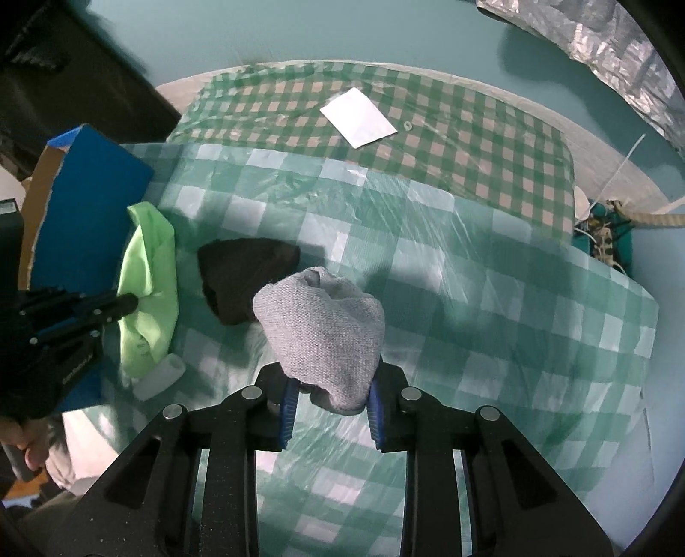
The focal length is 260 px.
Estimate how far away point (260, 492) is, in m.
0.164
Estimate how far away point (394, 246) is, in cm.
17.7
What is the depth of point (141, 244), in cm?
16.8
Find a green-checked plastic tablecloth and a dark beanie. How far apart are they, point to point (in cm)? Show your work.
Green-checked plastic tablecloth: pixel (492, 266), depth ≈ 16.2 cm
Dark beanie: pixel (243, 279), depth ≈ 15.0 cm
Difference across the image ≈ 16.5 cm
Depth difference = 16.2 − 15.0 = 1.2 cm
Distance = √(difference across the image² + depth difference²) = √(16.5² + 1.2²) = 16.5 cm
